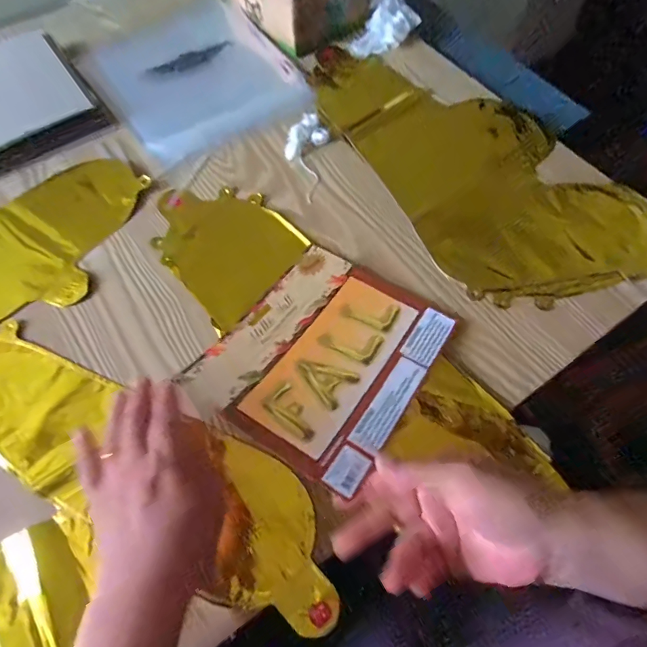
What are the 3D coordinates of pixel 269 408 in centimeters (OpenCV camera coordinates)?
(-4.1, 6.5, 30.7)

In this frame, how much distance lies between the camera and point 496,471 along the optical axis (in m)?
0.301

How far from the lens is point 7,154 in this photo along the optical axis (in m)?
0.489

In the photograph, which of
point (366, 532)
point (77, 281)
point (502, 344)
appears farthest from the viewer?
point (77, 281)

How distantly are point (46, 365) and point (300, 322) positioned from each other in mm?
230

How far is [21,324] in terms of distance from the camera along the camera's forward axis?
1.268 feet

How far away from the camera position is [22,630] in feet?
0.908

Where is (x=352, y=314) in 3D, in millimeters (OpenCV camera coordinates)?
(26, -7, 368)

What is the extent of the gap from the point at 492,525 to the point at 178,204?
1.356 feet

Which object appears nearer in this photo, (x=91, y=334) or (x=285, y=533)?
(x=285, y=533)

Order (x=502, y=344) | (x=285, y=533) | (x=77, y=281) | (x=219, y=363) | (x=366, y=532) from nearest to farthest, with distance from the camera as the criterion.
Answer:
(x=366, y=532)
(x=285, y=533)
(x=219, y=363)
(x=502, y=344)
(x=77, y=281)

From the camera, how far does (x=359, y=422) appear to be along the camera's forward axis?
305 millimetres

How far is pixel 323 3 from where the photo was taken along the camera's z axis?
57.8 centimetres

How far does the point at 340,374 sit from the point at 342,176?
0.245m

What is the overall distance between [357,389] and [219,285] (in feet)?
0.572

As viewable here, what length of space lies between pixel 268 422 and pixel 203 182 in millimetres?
296

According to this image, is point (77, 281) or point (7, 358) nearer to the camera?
point (7, 358)

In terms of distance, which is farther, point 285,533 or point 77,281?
point 77,281

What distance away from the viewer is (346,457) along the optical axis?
0.284 meters

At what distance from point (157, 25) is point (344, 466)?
2.257 feet

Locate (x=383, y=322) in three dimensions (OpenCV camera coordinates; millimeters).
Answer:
(54, 0, 363)

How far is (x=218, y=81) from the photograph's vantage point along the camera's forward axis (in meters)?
0.555

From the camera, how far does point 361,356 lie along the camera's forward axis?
343mm
